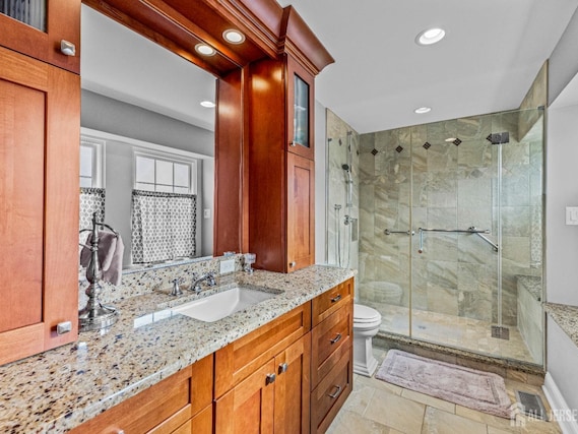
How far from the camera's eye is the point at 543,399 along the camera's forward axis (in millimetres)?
1921

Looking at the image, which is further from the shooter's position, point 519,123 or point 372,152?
point 372,152

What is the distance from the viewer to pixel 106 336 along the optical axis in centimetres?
89

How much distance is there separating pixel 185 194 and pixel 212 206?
0.19m

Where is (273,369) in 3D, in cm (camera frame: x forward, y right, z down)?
(117, -6, 63)

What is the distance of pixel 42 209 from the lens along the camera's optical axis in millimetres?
807

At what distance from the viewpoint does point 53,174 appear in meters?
0.83

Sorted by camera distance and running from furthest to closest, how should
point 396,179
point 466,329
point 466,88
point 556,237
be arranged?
point 396,179 → point 466,329 → point 466,88 → point 556,237

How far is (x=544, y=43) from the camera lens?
1.73 m

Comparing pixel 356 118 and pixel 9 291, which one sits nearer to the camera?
pixel 9 291

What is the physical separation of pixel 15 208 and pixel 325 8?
1.61 m

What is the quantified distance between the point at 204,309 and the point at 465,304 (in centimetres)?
303

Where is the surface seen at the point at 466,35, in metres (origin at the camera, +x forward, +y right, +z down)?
(1.68, 1.06, -1.08)

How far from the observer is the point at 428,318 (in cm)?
316

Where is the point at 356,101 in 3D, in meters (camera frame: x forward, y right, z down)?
(2.62, 0.62, -1.06)

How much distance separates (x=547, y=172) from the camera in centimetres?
192

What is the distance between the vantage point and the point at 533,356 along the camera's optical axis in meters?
2.22

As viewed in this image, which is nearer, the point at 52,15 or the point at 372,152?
the point at 52,15

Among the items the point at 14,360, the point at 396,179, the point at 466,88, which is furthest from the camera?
the point at 396,179

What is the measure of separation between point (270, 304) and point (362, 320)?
4.29ft

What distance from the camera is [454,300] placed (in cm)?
324

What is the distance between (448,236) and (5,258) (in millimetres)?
3632

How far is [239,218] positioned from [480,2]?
69.0 inches
